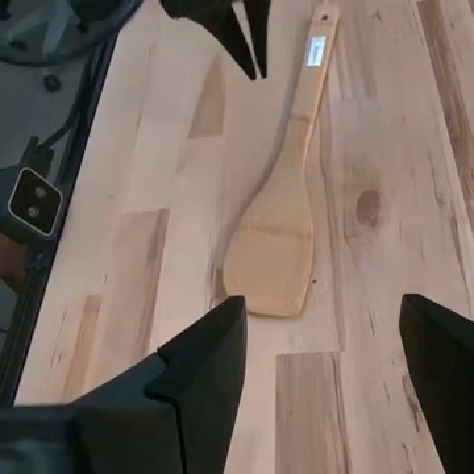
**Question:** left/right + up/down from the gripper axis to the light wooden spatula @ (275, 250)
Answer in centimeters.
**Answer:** 2 left, 6 down

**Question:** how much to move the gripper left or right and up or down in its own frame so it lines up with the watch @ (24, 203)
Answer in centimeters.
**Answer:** 21 left, 3 down

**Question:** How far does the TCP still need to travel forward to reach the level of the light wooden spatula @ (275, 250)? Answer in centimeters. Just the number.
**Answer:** 18

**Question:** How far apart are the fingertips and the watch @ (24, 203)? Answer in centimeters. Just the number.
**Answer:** 30

